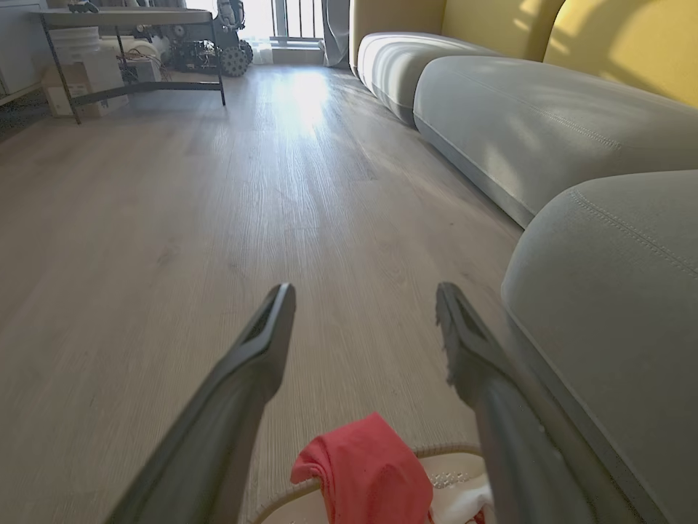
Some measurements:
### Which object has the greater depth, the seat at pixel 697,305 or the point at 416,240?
point at 416,240

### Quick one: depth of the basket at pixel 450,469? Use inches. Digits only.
14.6

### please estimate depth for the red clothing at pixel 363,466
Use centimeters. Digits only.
34.2

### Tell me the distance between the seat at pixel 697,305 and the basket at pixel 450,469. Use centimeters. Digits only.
29.3

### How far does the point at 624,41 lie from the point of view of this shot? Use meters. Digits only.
1.121

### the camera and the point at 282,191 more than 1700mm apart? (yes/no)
no

